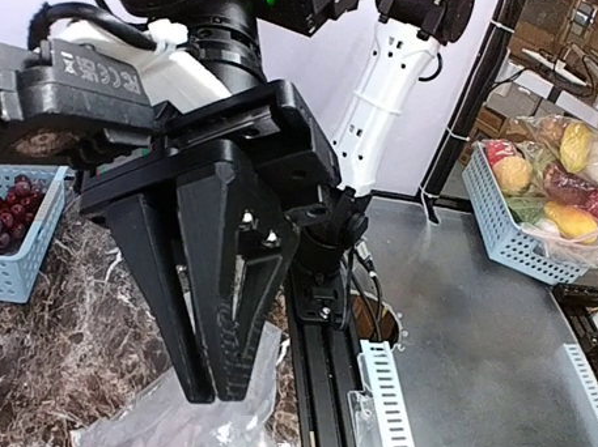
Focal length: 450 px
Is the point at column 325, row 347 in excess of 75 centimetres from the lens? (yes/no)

no

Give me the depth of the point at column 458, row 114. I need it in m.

0.714 metres

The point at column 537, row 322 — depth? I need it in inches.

25.6 inches

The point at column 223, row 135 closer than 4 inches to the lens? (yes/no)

no

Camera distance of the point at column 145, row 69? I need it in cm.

13.5 centimetres

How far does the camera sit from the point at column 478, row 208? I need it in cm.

80.5 centimetres

